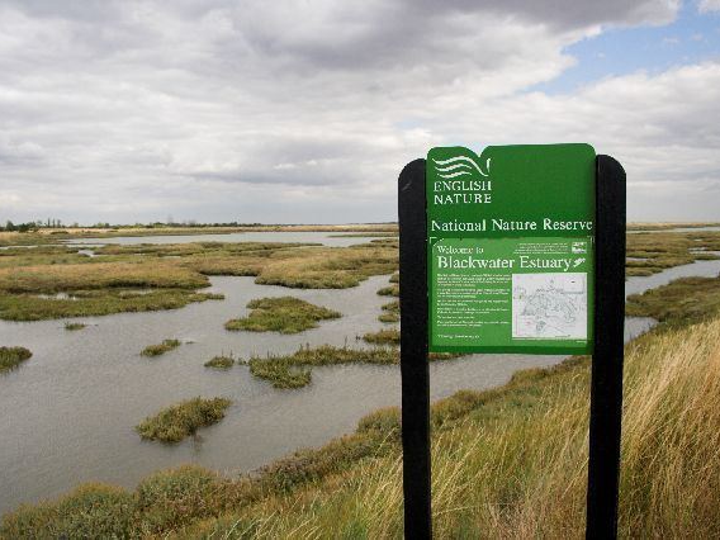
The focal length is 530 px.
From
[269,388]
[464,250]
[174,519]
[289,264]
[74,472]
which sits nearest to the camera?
[464,250]

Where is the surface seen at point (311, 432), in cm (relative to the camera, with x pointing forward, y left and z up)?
(1327, 122, -408)

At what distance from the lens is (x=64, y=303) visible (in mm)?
32492

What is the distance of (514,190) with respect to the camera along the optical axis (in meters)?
3.74

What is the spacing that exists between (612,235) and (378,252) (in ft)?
220

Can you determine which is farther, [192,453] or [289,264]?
[289,264]

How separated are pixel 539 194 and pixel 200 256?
212 feet

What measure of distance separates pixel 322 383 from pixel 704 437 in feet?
42.6

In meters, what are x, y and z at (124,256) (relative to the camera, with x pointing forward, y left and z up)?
(64.01, 28.74, 1.62)

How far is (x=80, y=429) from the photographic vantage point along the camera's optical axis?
45.3ft

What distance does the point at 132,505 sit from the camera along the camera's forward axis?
921cm

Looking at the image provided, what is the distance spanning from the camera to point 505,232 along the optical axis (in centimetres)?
374

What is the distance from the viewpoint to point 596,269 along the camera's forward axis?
144 inches

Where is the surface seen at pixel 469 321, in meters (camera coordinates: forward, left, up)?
(3.75, -0.77, -0.36)

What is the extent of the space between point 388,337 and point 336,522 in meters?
17.9

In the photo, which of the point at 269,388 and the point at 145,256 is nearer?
the point at 269,388

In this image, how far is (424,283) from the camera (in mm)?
3785

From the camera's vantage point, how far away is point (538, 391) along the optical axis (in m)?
13.7

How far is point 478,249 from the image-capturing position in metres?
3.75

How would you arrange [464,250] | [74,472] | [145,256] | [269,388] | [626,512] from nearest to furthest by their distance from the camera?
[464,250]
[626,512]
[74,472]
[269,388]
[145,256]

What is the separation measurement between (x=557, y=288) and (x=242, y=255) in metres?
66.9

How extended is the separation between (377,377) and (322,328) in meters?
7.98

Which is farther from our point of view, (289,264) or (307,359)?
(289,264)
